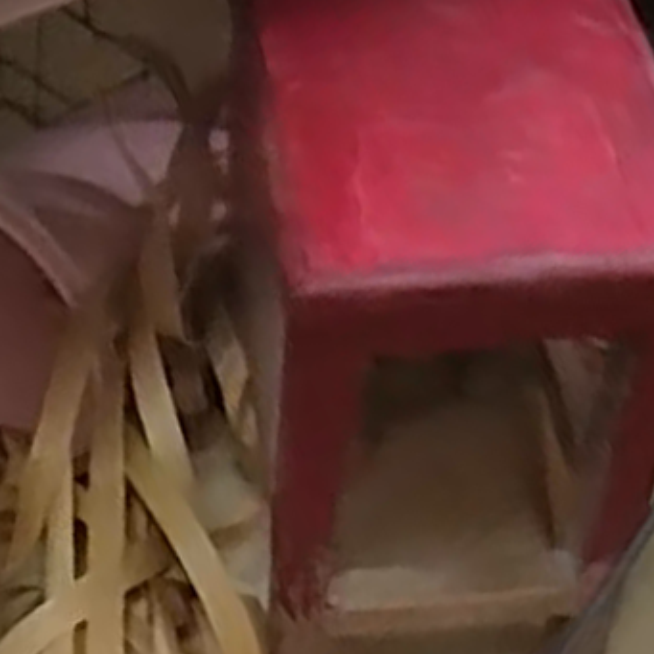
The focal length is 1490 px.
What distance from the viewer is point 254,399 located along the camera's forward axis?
3.502 feet

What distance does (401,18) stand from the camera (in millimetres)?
856

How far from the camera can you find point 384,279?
0.710 meters

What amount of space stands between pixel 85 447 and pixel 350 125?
314 mm

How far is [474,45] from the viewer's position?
837 mm

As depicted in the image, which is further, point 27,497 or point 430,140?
point 27,497

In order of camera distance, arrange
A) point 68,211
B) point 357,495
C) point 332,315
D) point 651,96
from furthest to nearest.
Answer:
point 357,495 → point 68,211 → point 651,96 → point 332,315

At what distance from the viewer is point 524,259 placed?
0.723 m

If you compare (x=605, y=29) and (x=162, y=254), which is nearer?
(x=605, y=29)

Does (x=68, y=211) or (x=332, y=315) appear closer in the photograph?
(x=332, y=315)

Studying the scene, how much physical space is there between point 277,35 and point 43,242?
1.185 ft

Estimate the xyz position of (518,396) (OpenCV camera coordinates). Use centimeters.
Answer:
(14.9, 5.4, 118.1)

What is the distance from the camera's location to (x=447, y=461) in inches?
48.26

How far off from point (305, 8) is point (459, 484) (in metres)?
0.495

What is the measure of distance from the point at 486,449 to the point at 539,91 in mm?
455

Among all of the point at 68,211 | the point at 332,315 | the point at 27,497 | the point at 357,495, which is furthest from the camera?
the point at 357,495

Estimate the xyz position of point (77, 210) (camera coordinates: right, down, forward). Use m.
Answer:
(-0.186, -0.087, 1.107)

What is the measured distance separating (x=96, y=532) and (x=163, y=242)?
208 mm

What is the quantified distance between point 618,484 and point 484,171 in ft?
0.716

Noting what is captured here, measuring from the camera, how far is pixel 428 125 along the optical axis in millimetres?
777

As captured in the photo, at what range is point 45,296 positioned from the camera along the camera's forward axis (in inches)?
48.52

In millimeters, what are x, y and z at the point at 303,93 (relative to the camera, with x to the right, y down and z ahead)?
(-12, -124, 796)

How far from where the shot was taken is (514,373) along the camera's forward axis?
1178mm
